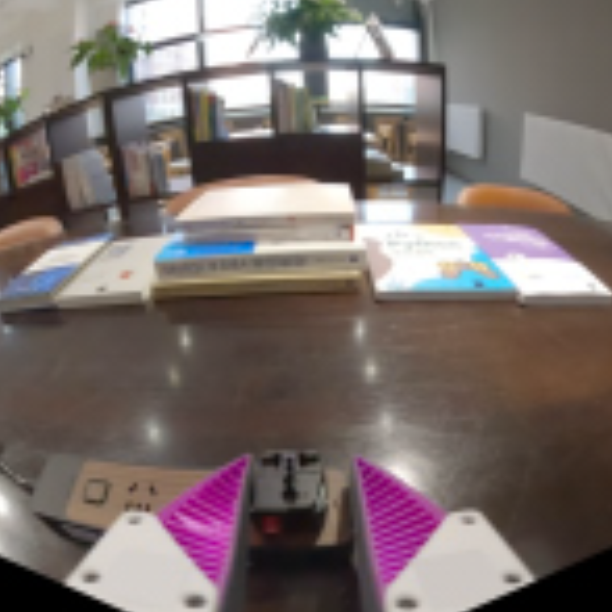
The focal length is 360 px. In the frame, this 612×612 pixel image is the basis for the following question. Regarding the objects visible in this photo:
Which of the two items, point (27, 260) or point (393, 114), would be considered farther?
point (393, 114)

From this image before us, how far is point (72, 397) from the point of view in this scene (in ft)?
0.998

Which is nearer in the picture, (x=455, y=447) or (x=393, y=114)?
(x=455, y=447)

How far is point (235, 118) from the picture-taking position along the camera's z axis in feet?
16.320

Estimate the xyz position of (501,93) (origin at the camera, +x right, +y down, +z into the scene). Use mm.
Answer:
(2273, -2476, 3205)

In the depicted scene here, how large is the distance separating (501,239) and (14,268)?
1043mm

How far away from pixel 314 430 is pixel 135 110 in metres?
2.071

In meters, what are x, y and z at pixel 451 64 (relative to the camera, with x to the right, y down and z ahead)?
(2.179, -3.602, 4.180)

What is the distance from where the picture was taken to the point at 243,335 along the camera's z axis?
38.7cm

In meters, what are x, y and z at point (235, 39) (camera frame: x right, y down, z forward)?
(-1.118, -4.398, 4.695)

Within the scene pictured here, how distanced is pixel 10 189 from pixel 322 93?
458.7cm

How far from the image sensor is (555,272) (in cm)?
46.5

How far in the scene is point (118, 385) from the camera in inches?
12.69

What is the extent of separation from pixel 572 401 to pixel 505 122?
4.284 metres

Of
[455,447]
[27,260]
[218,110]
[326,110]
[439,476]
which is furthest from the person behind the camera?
[326,110]

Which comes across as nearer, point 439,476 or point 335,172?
point 439,476

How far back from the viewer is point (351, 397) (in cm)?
30.4

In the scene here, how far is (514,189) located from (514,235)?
0.420 meters

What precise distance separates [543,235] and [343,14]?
4.567 ft

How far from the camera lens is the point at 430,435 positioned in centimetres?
26.2

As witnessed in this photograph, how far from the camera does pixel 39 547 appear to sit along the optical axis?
162 millimetres

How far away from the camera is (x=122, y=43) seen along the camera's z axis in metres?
1.384

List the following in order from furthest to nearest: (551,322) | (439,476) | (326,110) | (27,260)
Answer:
(326,110) > (27,260) > (551,322) > (439,476)
